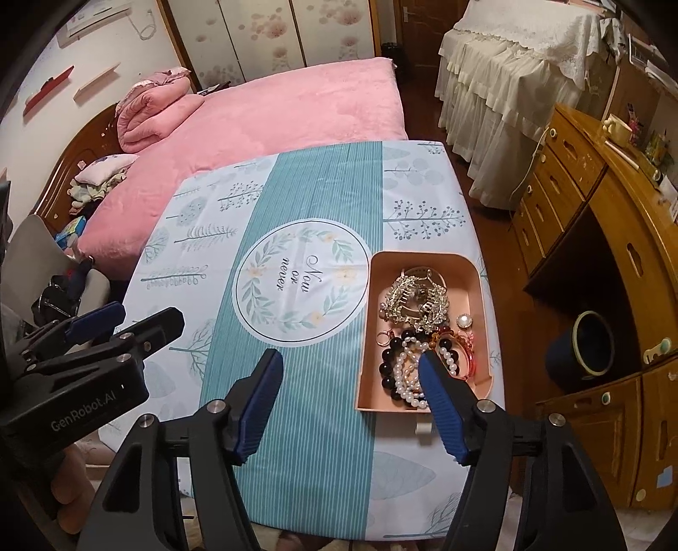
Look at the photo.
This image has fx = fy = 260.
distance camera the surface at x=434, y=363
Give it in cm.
It's roughly 10.5 centimeters from the lens.
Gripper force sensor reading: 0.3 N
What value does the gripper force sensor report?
0.3 N
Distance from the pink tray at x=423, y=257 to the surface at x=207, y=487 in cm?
~29.3 centimeters
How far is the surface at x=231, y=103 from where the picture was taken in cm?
121.3 centimeters from the camera.
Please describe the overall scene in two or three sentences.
The scene is a bedroom viewed from above a table covered with a blue and white cloth, on which a tray of bracelets and beads rests. A bed with pink bedding stands behind the table, and a wooden desk with drawers is on the right. Black gripper parts with blue pads are visible in the foreground.
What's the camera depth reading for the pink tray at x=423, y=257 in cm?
It's roughly 29.5 centimeters from the lens.
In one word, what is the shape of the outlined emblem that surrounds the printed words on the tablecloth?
Circle
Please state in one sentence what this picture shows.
The picture shows a bedroom in which black gripper jaws extend over a cloth-covered table holding a tray of beaded jewellery.
